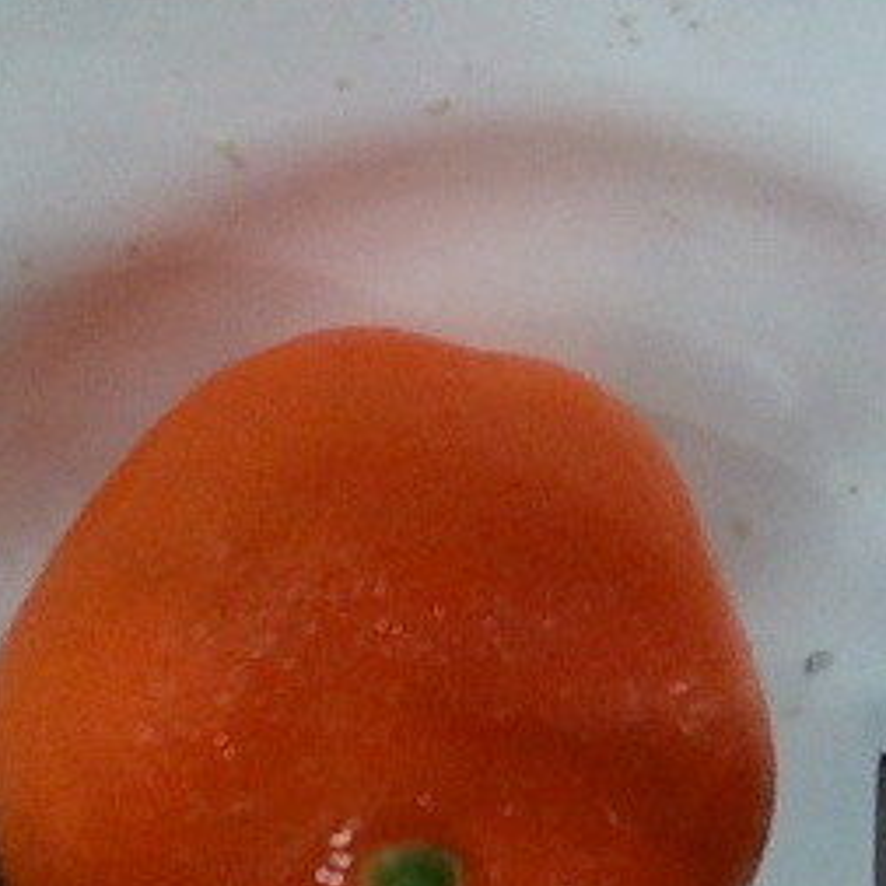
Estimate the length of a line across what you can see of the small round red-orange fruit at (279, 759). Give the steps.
Real size ≈ 6.9 cm
Endpoints: (1, 871), (720, 583)
Size in the image = sqrt((720 - 1)^2 + (871 - 583)^2) = 775 px
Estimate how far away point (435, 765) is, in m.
0.11
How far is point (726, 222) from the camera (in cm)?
15.4
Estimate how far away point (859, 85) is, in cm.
14.0
